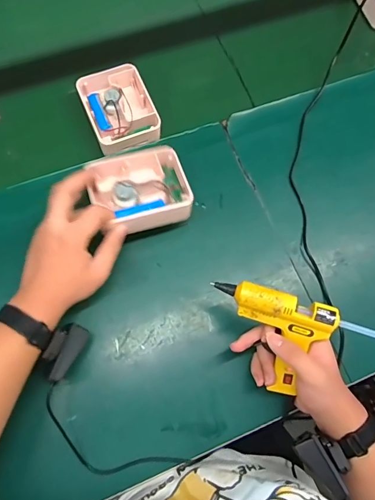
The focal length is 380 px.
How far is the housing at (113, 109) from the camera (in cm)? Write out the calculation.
Edge pixels: (104, 70), (136, 147)
Physical size ≈ 13.3 cm
Size in the image = √((136 - 104)² + (147 - 70)²) = 83 px
Distance = focal length · physical size / size in the image = 380 · 13.3 / 83 = 60.9 cm
